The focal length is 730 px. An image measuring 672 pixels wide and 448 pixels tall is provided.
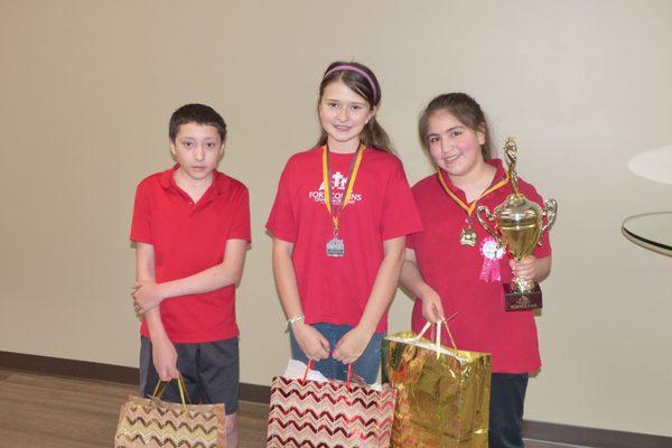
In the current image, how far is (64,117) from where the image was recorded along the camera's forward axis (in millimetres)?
3875

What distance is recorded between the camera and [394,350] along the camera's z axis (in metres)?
2.07

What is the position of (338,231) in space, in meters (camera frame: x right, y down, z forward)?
(0.01, 0.02, 2.24)

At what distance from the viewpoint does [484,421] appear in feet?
6.58

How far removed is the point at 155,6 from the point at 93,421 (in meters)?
2.05

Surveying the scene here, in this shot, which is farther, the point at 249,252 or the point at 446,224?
the point at 249,252

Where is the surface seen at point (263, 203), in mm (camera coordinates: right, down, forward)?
(-359, -103, 3623)

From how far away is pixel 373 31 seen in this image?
3.32 m

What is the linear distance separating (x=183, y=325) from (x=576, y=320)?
69.6 inches

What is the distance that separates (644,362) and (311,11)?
2183 millimetres

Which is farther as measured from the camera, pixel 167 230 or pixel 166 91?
pixel 166 91

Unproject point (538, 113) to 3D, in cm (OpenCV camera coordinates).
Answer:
(88, -48, 317)

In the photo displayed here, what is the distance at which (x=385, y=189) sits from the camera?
2256mm

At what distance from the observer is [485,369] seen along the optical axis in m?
1.99

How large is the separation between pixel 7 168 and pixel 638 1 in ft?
10.8

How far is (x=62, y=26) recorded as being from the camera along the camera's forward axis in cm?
380

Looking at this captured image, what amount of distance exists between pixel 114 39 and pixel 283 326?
1.70 meters

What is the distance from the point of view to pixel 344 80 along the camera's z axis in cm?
221

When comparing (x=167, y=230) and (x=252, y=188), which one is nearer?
(x=167, y=230)

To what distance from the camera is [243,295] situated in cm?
372

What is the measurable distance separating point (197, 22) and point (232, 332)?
1.71 metres
